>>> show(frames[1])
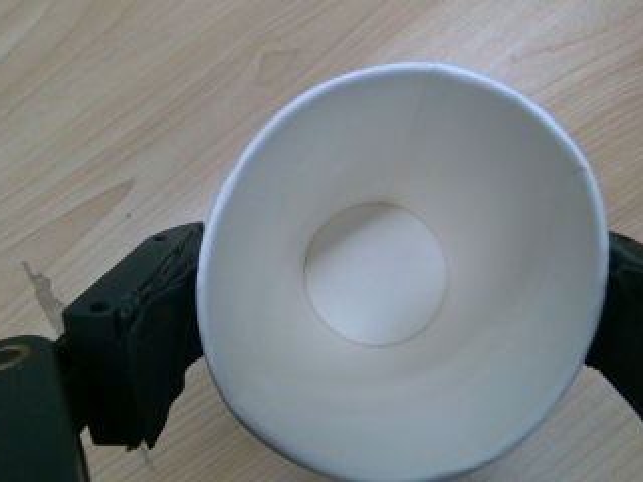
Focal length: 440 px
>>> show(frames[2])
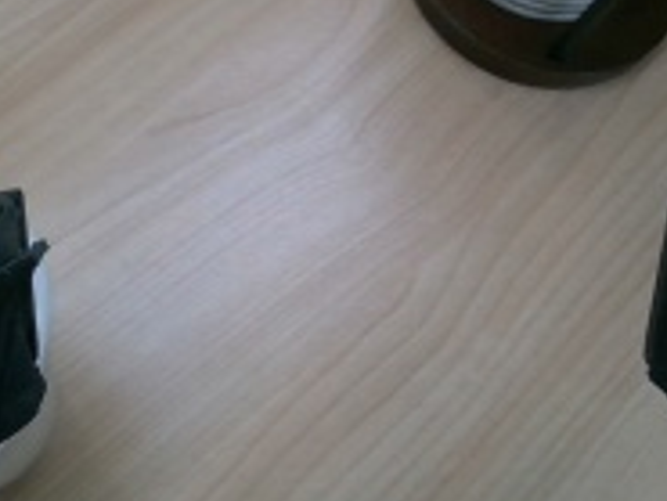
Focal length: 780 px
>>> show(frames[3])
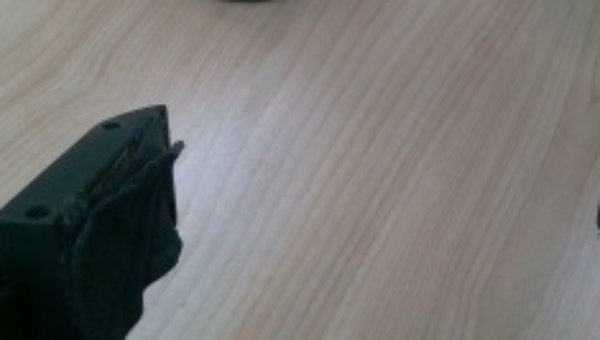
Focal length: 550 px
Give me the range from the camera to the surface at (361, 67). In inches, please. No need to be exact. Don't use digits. nine inches
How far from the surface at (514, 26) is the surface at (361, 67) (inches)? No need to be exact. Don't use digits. three inches
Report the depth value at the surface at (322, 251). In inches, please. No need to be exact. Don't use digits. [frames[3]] eight inches
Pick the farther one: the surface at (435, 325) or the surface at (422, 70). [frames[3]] the surface at (422, 70)
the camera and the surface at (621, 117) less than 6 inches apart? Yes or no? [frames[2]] no
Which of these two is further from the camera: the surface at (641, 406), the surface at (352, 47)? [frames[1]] the surface at (352, 47)
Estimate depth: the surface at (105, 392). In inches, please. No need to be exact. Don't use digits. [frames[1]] three inches
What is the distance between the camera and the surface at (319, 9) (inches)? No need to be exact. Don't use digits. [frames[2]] eleven inches
